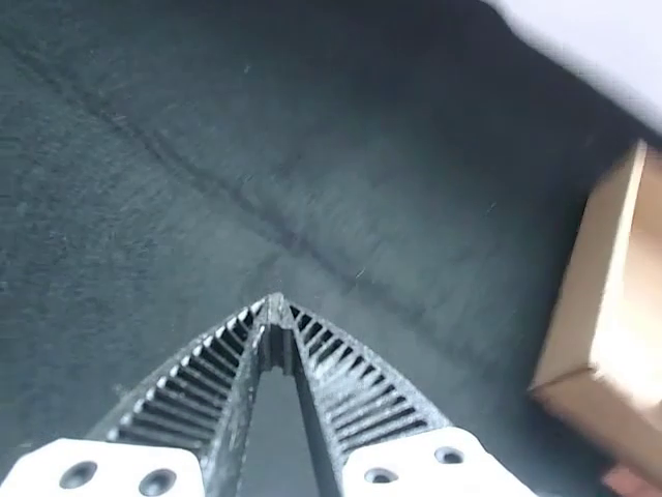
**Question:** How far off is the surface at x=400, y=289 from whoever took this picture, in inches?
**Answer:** 9.5

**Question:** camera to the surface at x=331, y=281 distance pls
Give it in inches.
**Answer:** 9.3

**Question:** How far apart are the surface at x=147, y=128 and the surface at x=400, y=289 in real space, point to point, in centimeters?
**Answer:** 18.2

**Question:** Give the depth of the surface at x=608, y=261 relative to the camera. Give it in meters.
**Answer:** 0.232

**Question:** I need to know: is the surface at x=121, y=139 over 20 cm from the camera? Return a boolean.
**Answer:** true

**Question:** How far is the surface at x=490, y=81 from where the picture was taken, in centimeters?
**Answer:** 42.0

